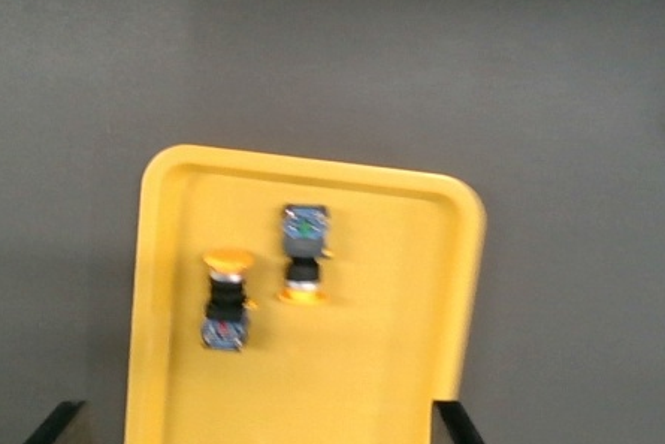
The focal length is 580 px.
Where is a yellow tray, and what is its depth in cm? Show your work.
Location: (289, 443)
Opposite edges: (132, 333), (459, 375)
Size in pixels = sqrt((459 - 132)**2 + (375 - 333)**2) = 330 px
Physical size ~ 27.1 cm
Depth = focal length * physical size / size in pixels = 580 * 27.1 / 330 = 47.6 cm
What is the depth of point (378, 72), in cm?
46.0
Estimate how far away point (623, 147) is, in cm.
45.1
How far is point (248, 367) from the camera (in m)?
0.51
